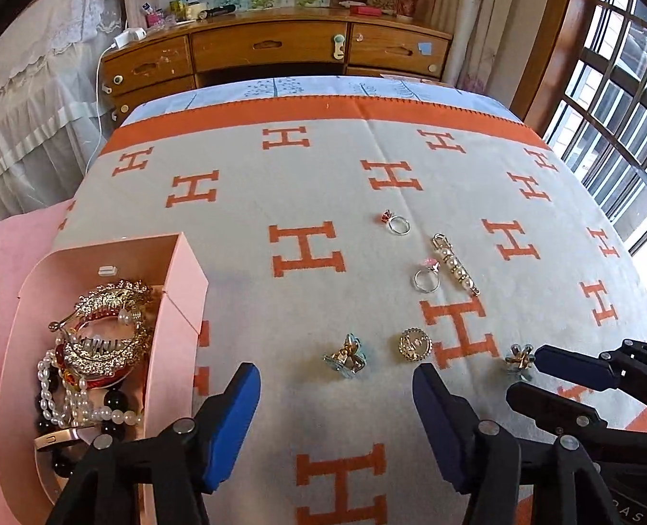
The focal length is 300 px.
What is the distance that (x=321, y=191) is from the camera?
23.2 centimetres

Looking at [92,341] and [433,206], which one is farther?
[433,206]

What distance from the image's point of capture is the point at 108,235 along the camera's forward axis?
0.20 metres

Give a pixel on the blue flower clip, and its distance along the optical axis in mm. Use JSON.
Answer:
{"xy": [346, 356], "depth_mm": 149}

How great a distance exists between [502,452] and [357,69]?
1034 millimetres

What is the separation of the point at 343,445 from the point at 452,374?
74 mm

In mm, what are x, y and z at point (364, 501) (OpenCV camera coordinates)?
(19, 116, 108)

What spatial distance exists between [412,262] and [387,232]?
29 millimetres

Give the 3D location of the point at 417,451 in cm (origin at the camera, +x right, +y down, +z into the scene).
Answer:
(4.9, 9.6, 12.3)

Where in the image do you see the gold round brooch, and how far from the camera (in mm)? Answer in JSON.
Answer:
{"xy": [415, 346], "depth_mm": 155}

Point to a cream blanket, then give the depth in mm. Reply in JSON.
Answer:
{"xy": [287, 200], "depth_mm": 224}

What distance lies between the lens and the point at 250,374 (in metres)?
0.10

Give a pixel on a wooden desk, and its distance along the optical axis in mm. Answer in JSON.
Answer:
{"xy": [277, 51], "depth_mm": 756}

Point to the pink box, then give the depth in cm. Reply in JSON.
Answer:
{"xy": [176, 305], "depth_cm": 13.0}

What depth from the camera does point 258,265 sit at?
18.7 cm

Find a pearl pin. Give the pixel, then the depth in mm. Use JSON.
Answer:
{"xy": [457, 270], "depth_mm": 186}

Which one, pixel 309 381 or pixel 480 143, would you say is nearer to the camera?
pixel 309 381

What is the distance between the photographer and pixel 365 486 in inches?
4.44

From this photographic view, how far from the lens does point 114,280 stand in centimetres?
16.1

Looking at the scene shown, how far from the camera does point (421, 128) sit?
313 mm

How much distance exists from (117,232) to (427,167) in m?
0.29

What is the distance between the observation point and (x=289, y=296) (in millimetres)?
175

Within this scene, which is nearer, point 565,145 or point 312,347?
point 312,347
